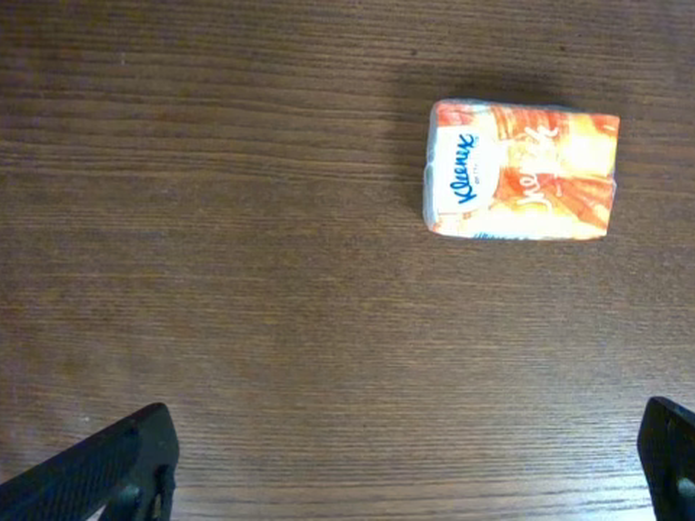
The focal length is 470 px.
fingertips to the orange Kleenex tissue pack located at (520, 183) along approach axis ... 11 cm.
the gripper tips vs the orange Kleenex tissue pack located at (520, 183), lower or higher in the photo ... Lower.
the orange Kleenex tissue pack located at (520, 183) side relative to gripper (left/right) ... Right.
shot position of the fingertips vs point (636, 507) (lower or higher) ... Higher.
